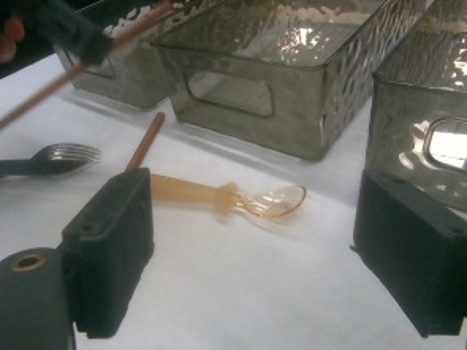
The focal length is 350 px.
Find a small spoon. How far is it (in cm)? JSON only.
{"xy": [273, 203], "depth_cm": 23.3}
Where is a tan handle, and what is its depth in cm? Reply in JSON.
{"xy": [170, 189], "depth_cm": 24.9}
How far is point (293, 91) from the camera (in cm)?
22.3
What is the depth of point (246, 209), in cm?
23.3
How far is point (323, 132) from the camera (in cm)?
24.0
